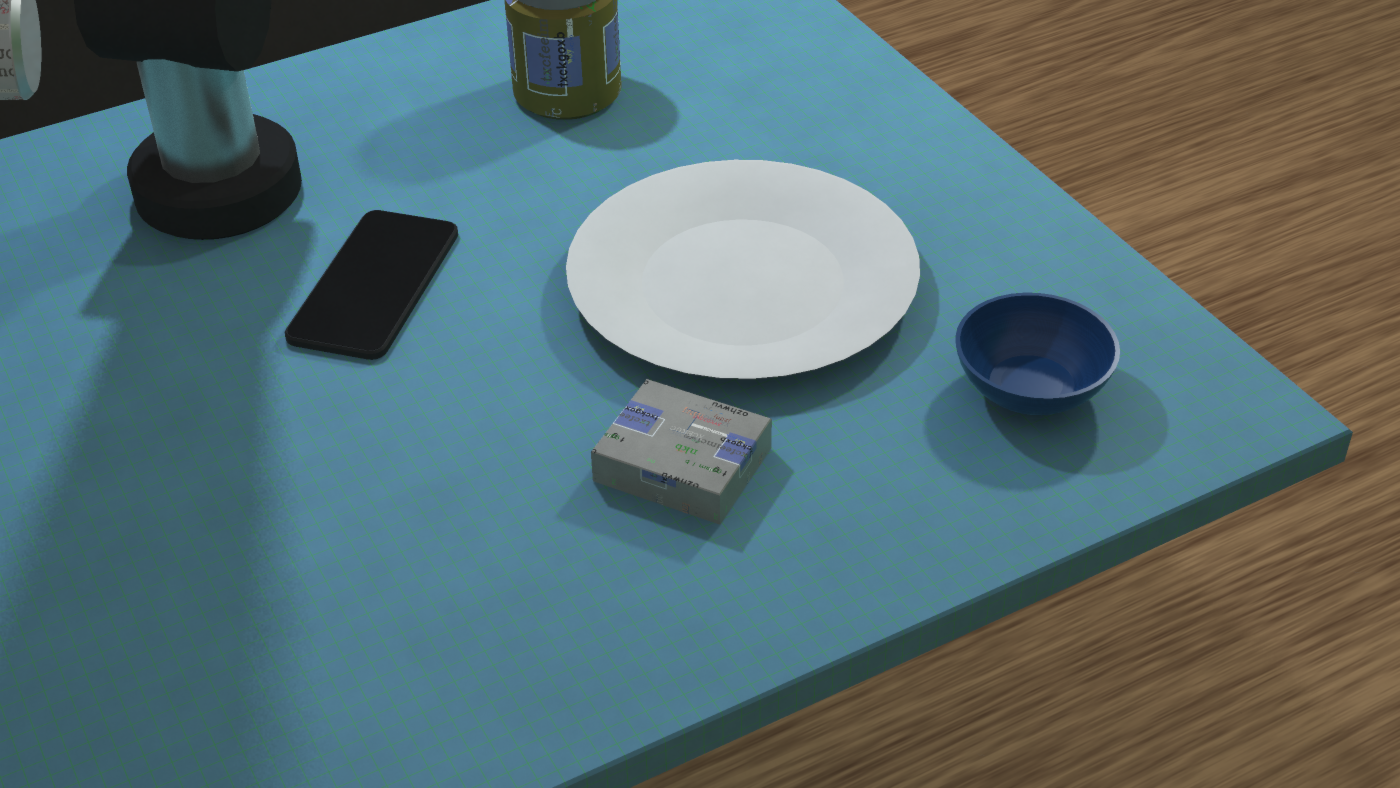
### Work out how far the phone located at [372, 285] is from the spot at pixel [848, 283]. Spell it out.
One foot.

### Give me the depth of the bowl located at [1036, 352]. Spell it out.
Four feet.

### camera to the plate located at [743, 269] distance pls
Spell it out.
Four feet.

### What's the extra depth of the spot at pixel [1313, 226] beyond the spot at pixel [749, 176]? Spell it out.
Four feet.

